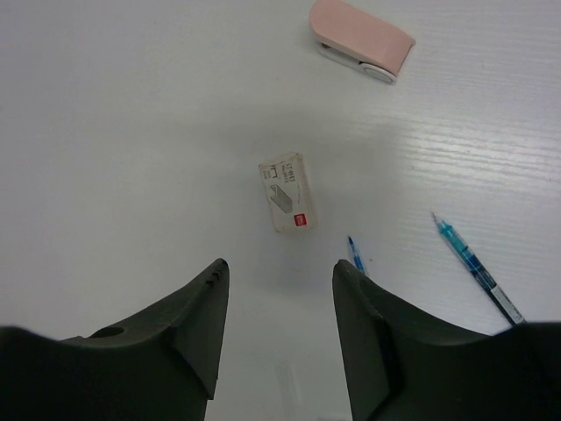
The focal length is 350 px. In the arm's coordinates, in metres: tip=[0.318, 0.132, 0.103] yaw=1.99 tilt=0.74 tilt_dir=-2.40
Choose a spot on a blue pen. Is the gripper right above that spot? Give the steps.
Blue pen: pixel (478, 268)
Spot straight below the gripper: (325, 221)
Error right in the picture ≈ 0.106 m
Error up in the picture ≈ -0.028 m
Picture right, in the arm's axes = (cos(yaw), sin(yaw)) = (cos(1.99), sin(1.99)) = (-0.407, 0.913)
Picture up, in the arm's axes = (-sin(yaw), cos(yaw)) = (-0.913, -0.407)
Move = error right × picture right + error up × picture up = 0.106 × (-0.407, 0.913) + (-0.028) × (-0.913, -0.407) = (-0.018, 0.108) m
New position = tip + move = (0.318, 0.132) + (-0.018, 0.108) = (0.300, 0.240) m
Length of the move = √((-0.018)² + 0.108²) = 0.109 m
Lined up (within 0.02 m)? 0.109 ≥ 0.02, so no
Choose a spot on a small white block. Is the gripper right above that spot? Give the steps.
Small white block: pixel (286, 193)
Spot straight below the gripper: (325, 221)
Error right in the picture ≈ -0.026 m
Error up in the picture ≈ 0.023 m
Picture right, in the arm's axes = (cos(yaw), sin(yaw)) = (cos(1.99), sin(1.99)) = (-0.407, 0.913)
Picture up, in the arm's axes = (-sin(yaw), cos(yaw)) = (-0.913, -0.407)
Move = error right × picture right + error up × picture up = -0.026 × (-0.407, 0.913) + 0.023 × (-0.913, -0.407) = (-0.010, -0.033) m
New position = tip + move = (0.318, 0.132) + (-0.010, -0.033) = (0.308, 0.099) m
Length of the move = √((-0.010)² + (-0.033)²) = 0.034 m
Lined up (within 0.02 m)? 0.034 ≥ 0.02, so no
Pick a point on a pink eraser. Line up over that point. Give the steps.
Pink eraser: pixel (360, 39)
Spot straight below the gripper: (325, 221)
Error right in the picture ≈ 0.027 m
Error up in the picture ≈ 0.115 m
Picture right, in the arm's axes = (cos(yaw), sin(yaw)) = (cos(1.99), sin(1.99)) = (-0.407, 0.913)
Picture up, in the arm's axes = (-sin(yaw), cos(yaw)) = (-0.913, -0.407)
Move = error right × picture right + error up × picture up = 0.027 × (-0.407, 0.913) + 0.115 × (-0.913, -0.407) = (-0.116, -0.022) m
New position = tip + move = (0.318, 0.132) + (-0.116, -0.022) = (0.202, 0.110) m
Length of the move = √((-0.116)² + (-0.022)²) = 0.118 m
Lined up to begin with (within 0.02 m)? 0.118 ≥ 0.02, so no
